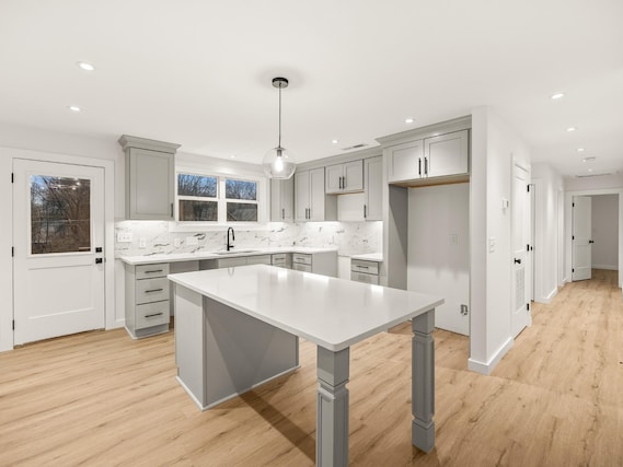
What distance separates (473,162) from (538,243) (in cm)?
340

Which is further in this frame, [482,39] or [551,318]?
[551,318]

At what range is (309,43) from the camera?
1941 mm

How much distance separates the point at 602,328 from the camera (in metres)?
4.16

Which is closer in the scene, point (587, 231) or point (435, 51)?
point (435, 51)

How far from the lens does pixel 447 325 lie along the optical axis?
4059 mm

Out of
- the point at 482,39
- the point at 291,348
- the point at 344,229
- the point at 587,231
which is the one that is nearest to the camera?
the point at 482,39

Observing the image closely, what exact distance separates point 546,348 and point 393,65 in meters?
3.37

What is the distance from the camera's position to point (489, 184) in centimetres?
299

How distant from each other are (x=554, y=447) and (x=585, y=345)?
2253 mm

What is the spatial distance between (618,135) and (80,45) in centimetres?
527

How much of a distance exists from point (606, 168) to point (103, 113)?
793 cm

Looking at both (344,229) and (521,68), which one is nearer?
(521,68)

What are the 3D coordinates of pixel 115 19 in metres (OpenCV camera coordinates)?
(-1.04, -1.14, 1.70)

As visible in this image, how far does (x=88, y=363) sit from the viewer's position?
306cm

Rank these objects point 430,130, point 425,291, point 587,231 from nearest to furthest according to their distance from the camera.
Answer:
1. point 430,130
2. point 425,291
3. point 587,231

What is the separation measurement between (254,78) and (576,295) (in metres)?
6.80

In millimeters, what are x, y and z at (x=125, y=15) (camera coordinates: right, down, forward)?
(-976, -1141, 1671)

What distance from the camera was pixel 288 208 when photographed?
573cm

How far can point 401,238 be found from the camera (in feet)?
14.0

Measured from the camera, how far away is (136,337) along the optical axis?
3.73m

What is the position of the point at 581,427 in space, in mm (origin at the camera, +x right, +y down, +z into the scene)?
(1815, 1302, 2191)

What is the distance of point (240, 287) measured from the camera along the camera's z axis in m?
2.28
